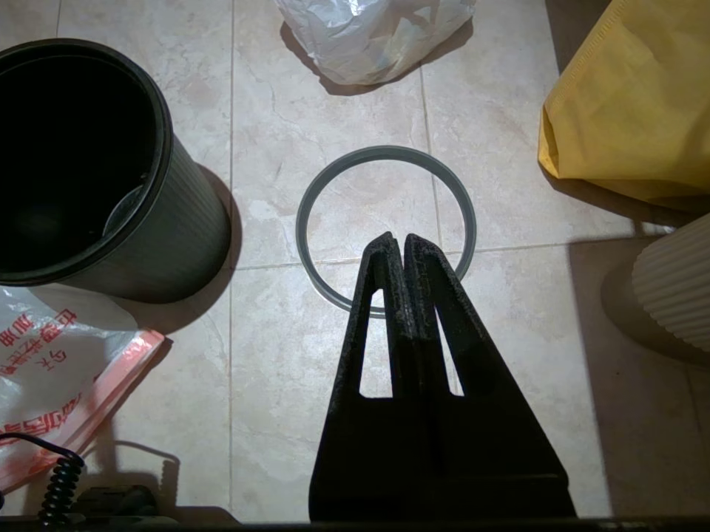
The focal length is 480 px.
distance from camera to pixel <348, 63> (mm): 675
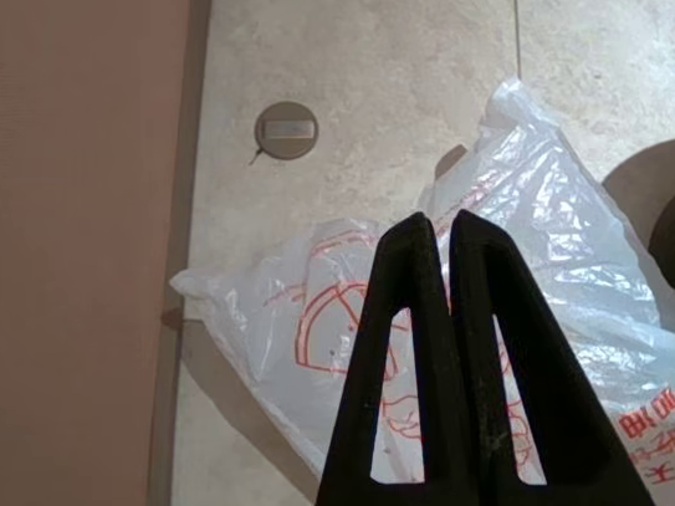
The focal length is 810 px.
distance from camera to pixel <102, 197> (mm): 496
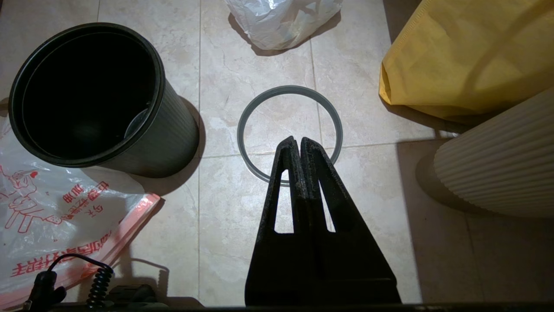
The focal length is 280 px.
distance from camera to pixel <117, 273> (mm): 637
